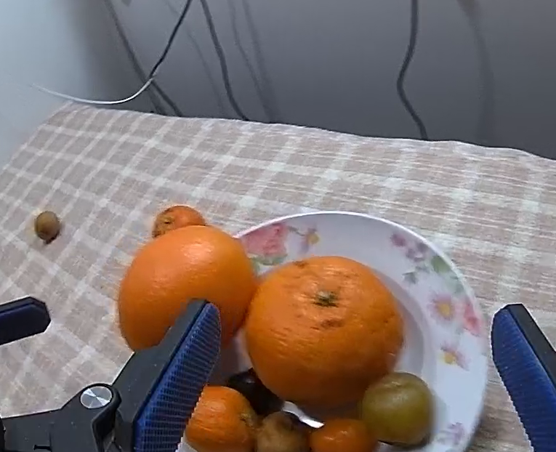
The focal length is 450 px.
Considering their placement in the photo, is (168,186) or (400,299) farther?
(168,186)

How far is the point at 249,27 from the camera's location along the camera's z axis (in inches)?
19.96

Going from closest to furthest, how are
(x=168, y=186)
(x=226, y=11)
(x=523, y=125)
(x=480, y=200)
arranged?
(x=480, y=200)
(x=168, y=186)
(x=523, y=125)
(x=226, y=11)

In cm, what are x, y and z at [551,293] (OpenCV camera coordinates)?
(14.7, 4.0, 21.0)

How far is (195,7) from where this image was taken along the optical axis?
52.2 centimetres

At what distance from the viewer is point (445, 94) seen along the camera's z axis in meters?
0.44

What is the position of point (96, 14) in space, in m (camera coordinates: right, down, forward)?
(-0.291, -0.312, 0.590)

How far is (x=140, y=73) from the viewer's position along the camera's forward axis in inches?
27.37

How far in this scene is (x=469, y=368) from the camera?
0.18 m

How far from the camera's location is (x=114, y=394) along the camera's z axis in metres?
0.08

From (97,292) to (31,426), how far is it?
0.26m

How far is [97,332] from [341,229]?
0.626ft

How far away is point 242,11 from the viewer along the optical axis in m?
0.49

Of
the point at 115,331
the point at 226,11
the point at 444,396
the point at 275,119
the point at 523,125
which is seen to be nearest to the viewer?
the point at 444,396

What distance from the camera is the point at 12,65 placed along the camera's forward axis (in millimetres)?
503

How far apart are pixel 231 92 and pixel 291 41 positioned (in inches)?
6.16

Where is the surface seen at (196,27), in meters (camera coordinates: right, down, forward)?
(-0.117, -0.260, 0.551)

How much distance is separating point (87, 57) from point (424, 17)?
491 mm

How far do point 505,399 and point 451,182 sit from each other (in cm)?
15.1

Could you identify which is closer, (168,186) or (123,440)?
(123,440)

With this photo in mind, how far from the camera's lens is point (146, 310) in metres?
0.20

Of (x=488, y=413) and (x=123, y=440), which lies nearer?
(x=123, y=440)

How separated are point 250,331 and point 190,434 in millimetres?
57
